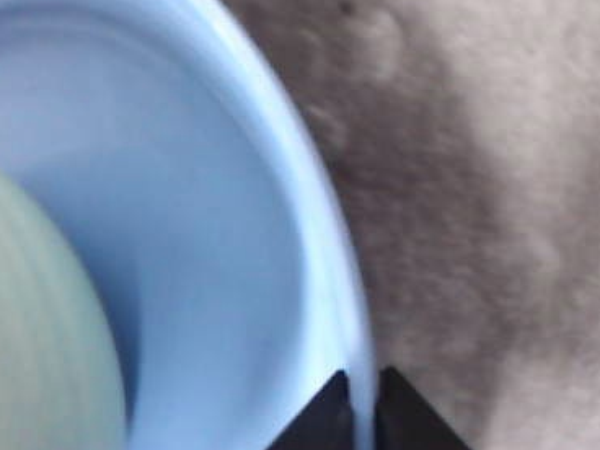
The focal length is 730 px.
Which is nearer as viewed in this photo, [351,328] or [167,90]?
[351,328]

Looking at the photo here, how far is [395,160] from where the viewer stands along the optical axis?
145mm

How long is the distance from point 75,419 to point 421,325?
0.213ft

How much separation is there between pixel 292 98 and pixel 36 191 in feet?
0.214

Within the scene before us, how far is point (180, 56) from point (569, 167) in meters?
0.080

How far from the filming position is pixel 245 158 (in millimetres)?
147

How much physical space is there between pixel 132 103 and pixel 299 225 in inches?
1.95

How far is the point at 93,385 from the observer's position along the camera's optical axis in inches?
5.42

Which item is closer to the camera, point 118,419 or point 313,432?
point 313,432

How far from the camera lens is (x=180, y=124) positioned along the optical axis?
155 mm

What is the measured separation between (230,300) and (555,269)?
0.064m

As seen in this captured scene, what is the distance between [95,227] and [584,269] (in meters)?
0.104

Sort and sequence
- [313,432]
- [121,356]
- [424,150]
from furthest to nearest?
1. [121,356]
2. [424,150]
3. [313,432]

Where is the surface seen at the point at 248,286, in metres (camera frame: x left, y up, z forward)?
(0.010, -0.012, 0.147)

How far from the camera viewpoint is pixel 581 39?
127 millimetres

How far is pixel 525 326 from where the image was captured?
0.134 metres

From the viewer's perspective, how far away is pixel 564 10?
129mm

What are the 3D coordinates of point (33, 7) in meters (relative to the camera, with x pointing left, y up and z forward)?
(0.059, 0.049, 0.170)

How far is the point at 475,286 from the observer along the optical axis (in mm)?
138

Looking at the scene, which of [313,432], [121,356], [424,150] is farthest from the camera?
[121,356]

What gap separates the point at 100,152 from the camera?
167 millimetres

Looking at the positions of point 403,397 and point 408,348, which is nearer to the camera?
point 403,397

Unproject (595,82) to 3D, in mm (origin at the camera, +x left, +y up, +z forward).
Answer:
(-52, 25, 126)
